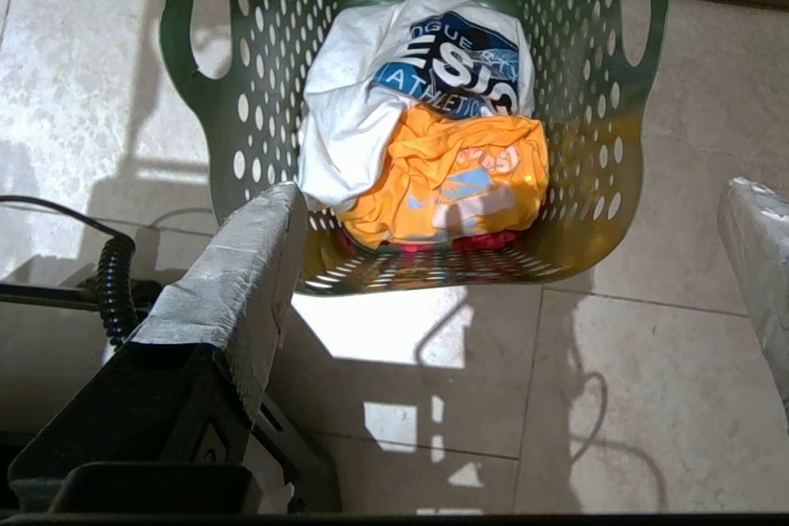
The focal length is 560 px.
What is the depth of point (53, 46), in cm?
63.9
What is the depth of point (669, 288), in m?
0.663
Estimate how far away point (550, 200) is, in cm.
55.5
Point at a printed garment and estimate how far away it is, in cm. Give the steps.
Location: (463, 181)
Edge pixels: (438, 114), (445, 240)
Size in the image = √((445 - 438)² + (240 - 114)²) = 126 px
Actual size ≈ 12.0 cm
Depth = focal length × actual size / size in the image = 560 × 12.0 / 126 = 53.3 cm
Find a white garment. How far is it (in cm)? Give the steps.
Location: (376, 39)
Edge pixels: (299, 132), (518, 22)
Size in the image = √((518 - 299)² + (132 - 22)²) = 245 px
Actual size ≈ 23.4 cm
Depth = focal length × actual size / size in the image = 560 × 23.4 / 245 = 53.5 cm
